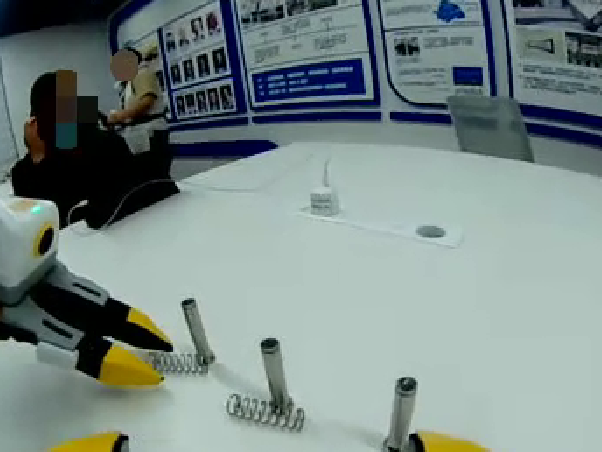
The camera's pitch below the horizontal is 21°.
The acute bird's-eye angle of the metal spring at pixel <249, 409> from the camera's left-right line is 19°.
